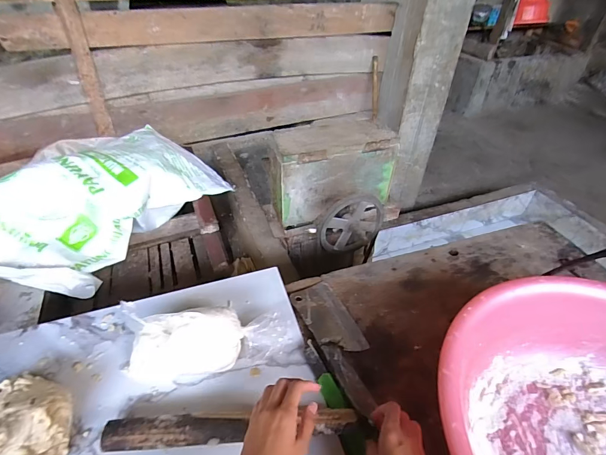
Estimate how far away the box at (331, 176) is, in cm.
101.1
